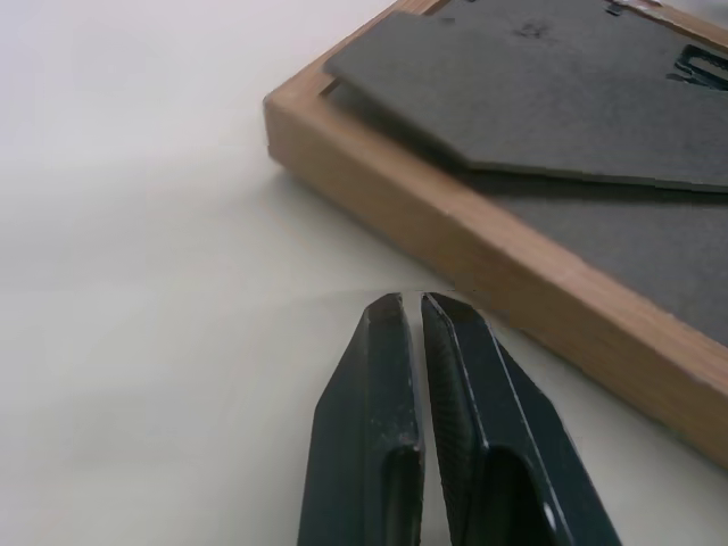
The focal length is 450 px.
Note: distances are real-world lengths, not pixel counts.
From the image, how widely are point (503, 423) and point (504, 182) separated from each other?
0.198 ft

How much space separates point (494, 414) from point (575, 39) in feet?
0.503

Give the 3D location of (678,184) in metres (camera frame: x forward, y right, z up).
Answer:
(0.106, 0.075, 0.022)

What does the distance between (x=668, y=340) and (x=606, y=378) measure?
1.6cm

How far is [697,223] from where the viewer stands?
0.340 ft

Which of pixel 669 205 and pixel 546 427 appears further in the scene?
pixel 669 205

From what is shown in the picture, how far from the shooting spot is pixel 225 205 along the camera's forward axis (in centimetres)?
11.9

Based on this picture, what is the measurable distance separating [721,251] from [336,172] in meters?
0.089

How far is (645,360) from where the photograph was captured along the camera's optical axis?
0.088m

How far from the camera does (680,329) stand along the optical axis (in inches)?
3.43

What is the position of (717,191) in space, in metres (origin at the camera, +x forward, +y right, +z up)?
(0.109, 0.087, 0.020)

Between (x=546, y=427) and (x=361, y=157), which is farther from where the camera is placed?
(x=361, y=157)

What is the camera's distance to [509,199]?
0.100 meters

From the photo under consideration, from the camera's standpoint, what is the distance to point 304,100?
0.105 metres

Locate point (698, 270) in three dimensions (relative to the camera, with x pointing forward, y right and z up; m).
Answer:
(0.095, 0.072, 0.001)

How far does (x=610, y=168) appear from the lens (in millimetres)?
103

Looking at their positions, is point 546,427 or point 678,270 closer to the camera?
point 546,427

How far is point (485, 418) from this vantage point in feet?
0.198

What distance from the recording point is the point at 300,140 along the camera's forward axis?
0.105 metres

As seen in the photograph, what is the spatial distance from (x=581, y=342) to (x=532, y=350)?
10 millimetres

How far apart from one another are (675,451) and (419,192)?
79 mm
